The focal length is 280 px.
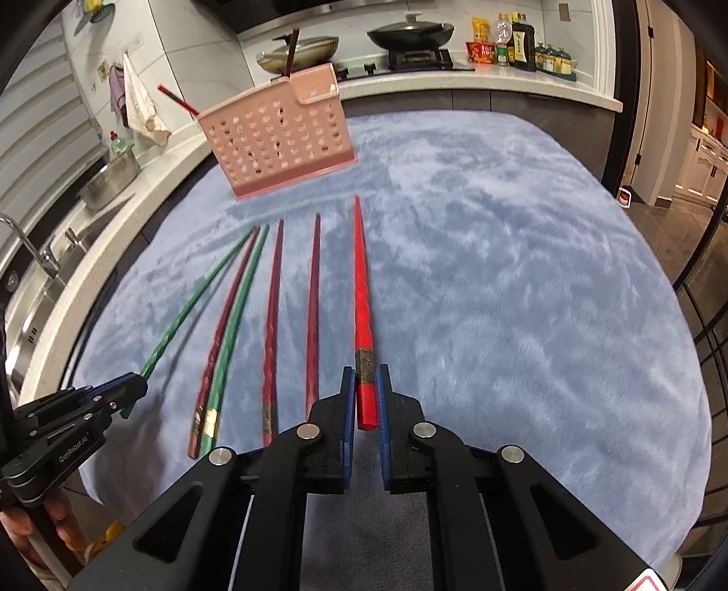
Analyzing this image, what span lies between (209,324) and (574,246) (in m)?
0.322

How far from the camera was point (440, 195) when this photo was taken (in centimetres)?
26.1

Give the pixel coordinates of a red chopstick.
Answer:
(362, 291)

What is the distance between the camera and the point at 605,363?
130 mm

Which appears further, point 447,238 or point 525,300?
point 447,238

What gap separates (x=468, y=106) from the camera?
2.219ft

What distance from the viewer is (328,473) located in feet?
0.197

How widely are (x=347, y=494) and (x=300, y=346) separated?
104 mm

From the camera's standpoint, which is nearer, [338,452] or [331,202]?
[338,452]

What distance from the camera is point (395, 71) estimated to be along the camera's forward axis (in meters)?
0.697

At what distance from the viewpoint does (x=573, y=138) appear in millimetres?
668

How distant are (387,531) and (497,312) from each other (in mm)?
148

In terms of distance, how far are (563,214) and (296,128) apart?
1.045ft

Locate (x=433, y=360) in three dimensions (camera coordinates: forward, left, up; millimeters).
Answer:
(164, -42, -39)

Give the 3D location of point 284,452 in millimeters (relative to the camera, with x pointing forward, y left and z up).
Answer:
(63, 20, -40)

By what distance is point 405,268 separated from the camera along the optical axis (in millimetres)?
215

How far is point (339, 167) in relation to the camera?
354 mm
